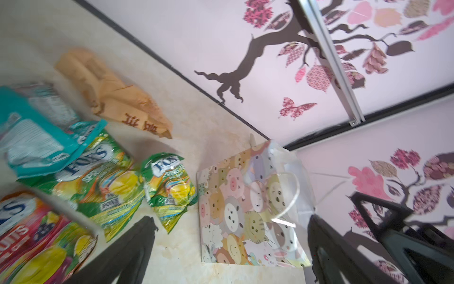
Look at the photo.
Q: In Hebrew reading order, which of the tan packet at 120,103 or the teal packet at 43,153 would be read first? Answer in JSON.
A: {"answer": "the tan packet"}
Q: To close the gap between the tan packet at 120,103 and the teal packet at 43,153 by moving only the teal packet at 43,153, which way should the arm slide it in the image, right or left? Answer in JSON.
A: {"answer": "right"}
Q: If the robot collected items in top-down order as shown in the photo, which of the tan packet at 120,103 or the teal packet at 43,153 would be collected later? Answer in JSON.
A: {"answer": "the teal packet"}
Q: If a banner gradually covered the image from the top down, which of the teal packet at 43,153 or the tan packet at 120,103 would be hidden first? Answer in JSON.
A: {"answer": "the tan packet"}
